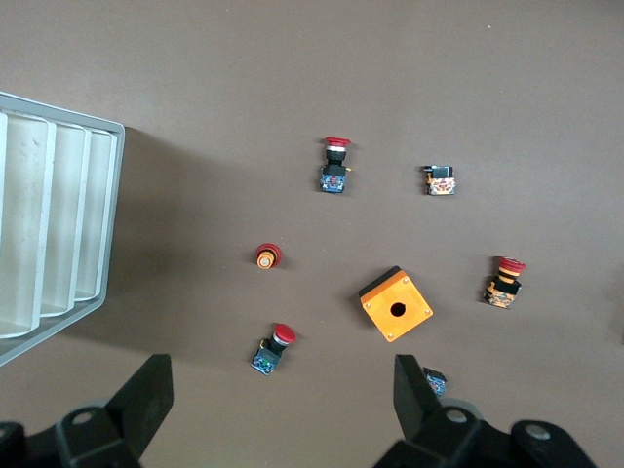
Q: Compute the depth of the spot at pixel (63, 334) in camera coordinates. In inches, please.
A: About 24.2 inches
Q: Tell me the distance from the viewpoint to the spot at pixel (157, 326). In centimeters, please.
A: About 61.1 centimeters
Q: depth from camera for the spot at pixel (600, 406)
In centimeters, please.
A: About 63.3 centimeters
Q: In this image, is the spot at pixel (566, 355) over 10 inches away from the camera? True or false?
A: True
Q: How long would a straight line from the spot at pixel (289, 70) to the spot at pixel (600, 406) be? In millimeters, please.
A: About 743 millimeters
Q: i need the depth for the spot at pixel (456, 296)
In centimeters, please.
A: About 60.1 centimeters
